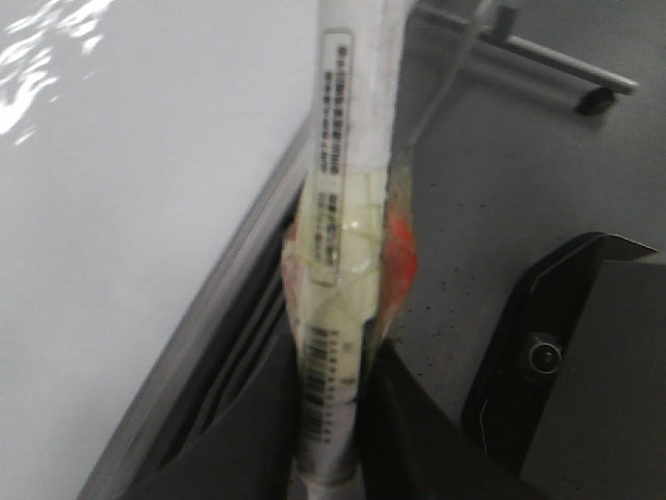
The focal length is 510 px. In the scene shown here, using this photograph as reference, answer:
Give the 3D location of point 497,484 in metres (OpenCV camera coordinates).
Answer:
(0.021, 0.032, 0.065)

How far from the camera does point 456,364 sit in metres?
1.006

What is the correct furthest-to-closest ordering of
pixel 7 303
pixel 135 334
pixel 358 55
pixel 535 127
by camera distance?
pixel 535 127
pixel 135 334
pixel 7 303
pixel 358 55

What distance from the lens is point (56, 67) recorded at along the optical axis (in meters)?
0.192

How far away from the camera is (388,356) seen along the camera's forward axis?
0.333 ft

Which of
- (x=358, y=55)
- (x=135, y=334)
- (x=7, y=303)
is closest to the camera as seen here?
(x=358, y=55)

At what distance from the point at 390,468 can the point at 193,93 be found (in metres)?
0.188

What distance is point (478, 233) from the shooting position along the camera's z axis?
1.057 m

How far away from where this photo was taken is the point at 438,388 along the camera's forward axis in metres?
1.001

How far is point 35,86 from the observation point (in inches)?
7.47

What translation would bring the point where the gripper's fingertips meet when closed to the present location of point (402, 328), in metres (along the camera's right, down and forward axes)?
(0.138, 0.167, 0.917)

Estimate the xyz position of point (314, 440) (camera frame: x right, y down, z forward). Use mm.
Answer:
(-4, 41, 99)

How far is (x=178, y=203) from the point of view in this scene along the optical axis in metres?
0.231

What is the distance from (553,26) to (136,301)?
1170 millimetres

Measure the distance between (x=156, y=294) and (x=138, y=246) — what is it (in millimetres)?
24

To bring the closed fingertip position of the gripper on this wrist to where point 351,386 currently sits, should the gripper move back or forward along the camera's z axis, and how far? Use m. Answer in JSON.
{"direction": "back", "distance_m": 0.018}

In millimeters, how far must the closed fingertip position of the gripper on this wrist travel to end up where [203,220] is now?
143

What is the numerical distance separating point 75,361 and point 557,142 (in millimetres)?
1058

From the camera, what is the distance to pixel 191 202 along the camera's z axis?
0.770ft

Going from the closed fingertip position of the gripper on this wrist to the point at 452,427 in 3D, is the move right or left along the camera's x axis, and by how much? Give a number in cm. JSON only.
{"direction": "right", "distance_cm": 1.8}

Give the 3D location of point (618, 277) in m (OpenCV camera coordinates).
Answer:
(0.430, 0.073, 0.781)

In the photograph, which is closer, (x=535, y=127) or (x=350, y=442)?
(x=350, y=442)

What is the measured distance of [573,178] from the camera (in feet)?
3.457

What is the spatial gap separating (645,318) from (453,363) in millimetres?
401

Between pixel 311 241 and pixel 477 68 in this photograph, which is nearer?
pixel 311 241

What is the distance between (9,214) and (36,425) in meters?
0.089

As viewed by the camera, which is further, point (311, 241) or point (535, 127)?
point (535, 127)
